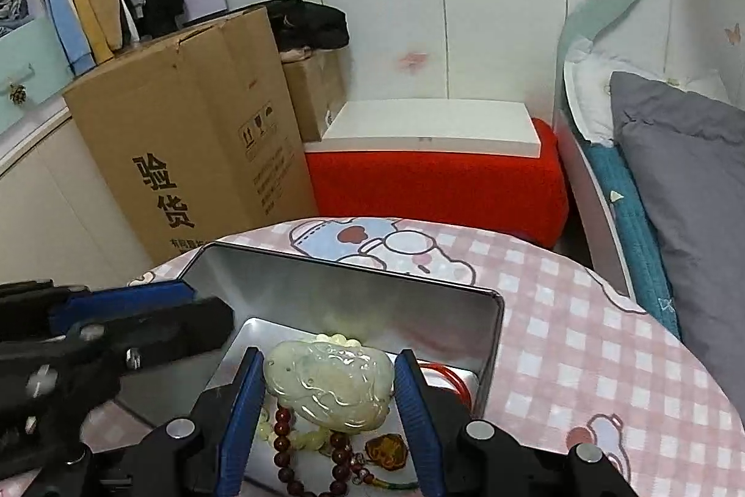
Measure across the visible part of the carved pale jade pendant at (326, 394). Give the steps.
Real size ≈ 2.9 cm
Edges: (323, 428), (333, 339)
Size in pixels = √((333 − 323)² + (428 − 339)²) = 90 px
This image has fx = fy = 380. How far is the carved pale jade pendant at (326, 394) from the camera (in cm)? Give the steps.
Depth = focal length × real size ÷ size in pixels = 380 × 2.9 ÷ 90 = 12.2 cm
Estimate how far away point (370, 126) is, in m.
1.072
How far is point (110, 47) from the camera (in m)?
0.797
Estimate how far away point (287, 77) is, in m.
0.926
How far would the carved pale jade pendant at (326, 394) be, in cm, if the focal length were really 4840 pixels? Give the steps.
Depth = focal length × real size ÷ size in pixels = 4840 × 2.9 ÷ 90 = 156.0 cm
